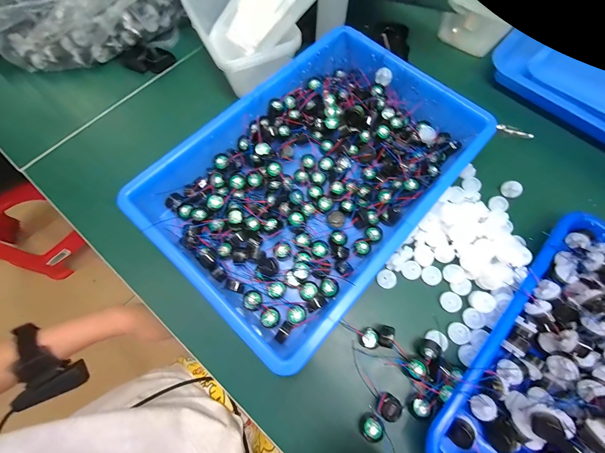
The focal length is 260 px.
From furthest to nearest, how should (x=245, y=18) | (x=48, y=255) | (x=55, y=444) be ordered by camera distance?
(x=48, y=255) → (x=245, y=18) → (x=55, y=444)

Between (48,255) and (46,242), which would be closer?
(48,255)

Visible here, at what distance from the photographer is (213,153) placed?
31.8 centimetres

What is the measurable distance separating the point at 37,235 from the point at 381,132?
1.449m

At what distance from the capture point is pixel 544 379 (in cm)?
25.4

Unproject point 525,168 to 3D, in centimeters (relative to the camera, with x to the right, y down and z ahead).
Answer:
(37.6, -9.8, 44.1)

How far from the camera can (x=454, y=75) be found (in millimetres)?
455

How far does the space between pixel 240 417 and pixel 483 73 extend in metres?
0.674

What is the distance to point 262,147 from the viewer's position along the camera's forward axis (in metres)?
0.321

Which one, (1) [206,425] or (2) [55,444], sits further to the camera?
(1) [206,425]

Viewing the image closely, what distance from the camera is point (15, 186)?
0.714 metres

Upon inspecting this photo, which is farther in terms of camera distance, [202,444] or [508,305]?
[202,444]

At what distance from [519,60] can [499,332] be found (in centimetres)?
41.3

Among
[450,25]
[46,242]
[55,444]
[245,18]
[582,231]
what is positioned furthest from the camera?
[46,242]

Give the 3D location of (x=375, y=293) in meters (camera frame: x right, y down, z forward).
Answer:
(0.085, 0.078, 0.303)

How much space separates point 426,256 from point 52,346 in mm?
467

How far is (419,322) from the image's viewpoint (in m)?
0.291

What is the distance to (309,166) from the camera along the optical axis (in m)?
0.341

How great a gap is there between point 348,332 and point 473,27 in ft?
1.736

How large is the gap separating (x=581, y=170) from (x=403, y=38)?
1.131 feet

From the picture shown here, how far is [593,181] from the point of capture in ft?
1.323

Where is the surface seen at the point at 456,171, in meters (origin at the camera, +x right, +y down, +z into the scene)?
(0.168, -0.060, 0.284)

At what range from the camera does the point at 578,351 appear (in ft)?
0.794
